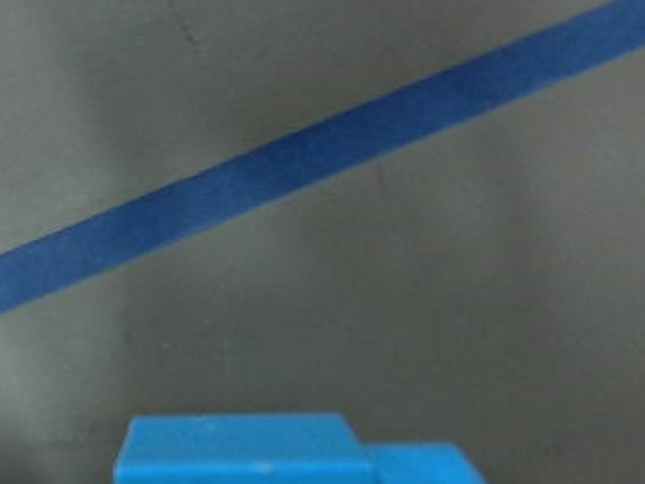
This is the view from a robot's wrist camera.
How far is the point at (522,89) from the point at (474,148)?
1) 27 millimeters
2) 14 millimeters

2

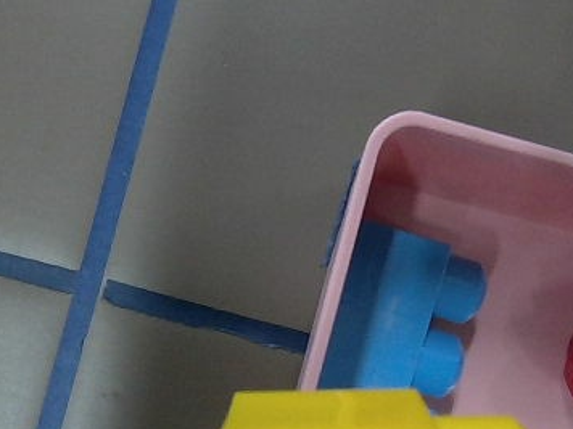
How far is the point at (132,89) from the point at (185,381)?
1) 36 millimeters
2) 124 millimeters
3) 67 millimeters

2

